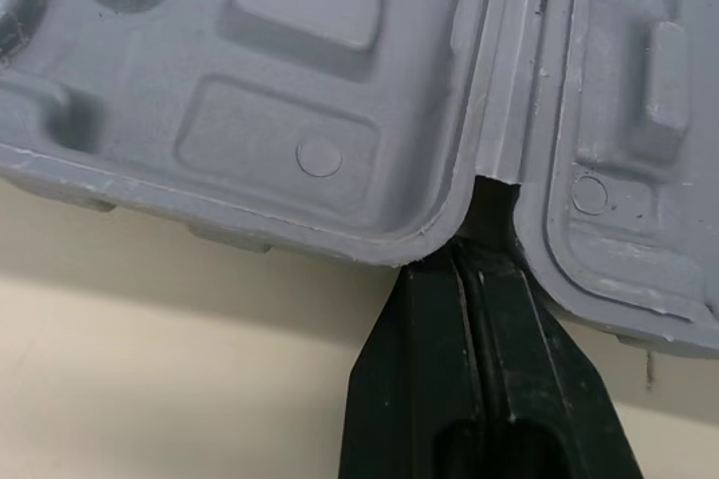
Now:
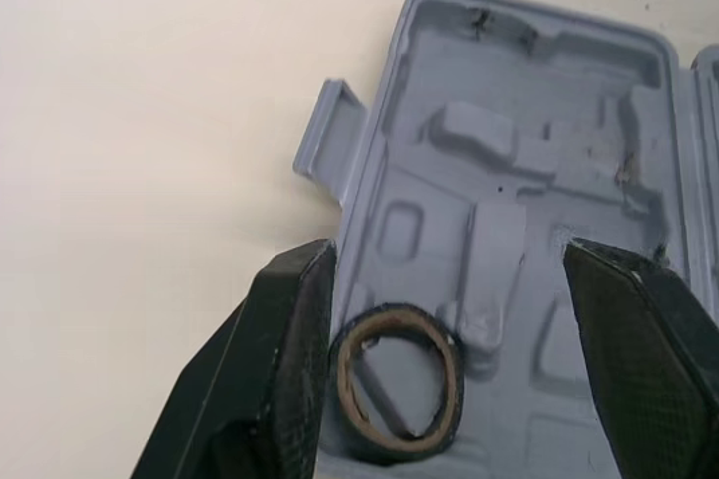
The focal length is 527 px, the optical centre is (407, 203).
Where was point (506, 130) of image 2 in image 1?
out of view
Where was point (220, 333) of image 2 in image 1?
on the gripper
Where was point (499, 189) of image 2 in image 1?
out of view
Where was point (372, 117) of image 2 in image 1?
out of view
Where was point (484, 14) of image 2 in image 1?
out of view
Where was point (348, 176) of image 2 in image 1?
out of view
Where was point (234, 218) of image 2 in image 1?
out of view
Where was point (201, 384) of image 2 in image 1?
on the gripper
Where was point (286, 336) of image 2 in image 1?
on the gripper
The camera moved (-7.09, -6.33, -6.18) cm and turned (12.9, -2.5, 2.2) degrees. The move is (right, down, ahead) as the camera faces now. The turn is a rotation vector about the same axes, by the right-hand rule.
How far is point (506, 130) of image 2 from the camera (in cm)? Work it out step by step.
Match in image 1: out of view, so can't triangulate
Depth: about 19.8 cm
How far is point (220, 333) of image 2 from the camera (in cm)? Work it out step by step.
Match in image 1: it moves with the camera, so can't triangulate
Depth: about 6.8 cm
